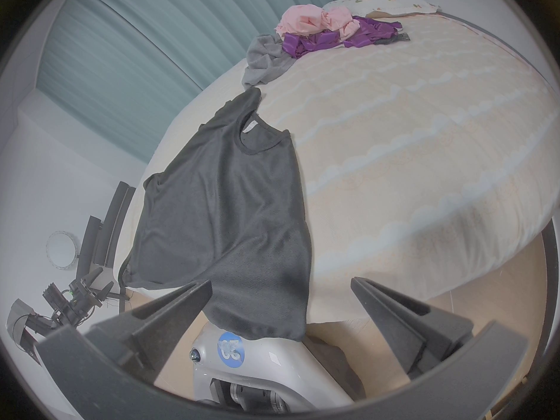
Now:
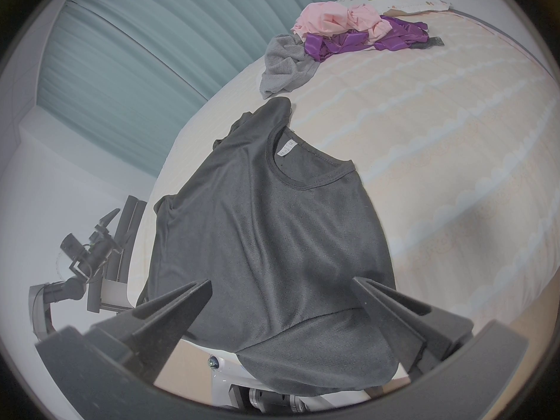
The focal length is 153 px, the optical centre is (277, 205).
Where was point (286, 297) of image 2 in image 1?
[228, 230]
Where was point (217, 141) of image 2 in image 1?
[201, 124]
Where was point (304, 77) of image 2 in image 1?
[278, 71]
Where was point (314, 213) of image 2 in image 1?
[257, 169]
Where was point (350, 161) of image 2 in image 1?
[286, 130]
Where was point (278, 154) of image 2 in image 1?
[243, 131]
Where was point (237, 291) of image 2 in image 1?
[197, 234]
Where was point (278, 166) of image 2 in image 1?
[241, 140]
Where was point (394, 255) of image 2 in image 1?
[307, 193]
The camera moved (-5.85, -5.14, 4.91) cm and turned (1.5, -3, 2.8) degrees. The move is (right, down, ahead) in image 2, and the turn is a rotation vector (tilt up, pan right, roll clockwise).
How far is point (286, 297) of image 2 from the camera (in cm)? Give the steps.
Same point in image 1: (228, 230)
Lens distortion: too large to triangulate
Depth by eye ≈ 13.8 cm
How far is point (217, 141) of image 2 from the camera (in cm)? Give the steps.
Same point in image 1: (201, 124)
Lens distortion: too large to triangulate
Depth by eye ≈ 37.3 cm
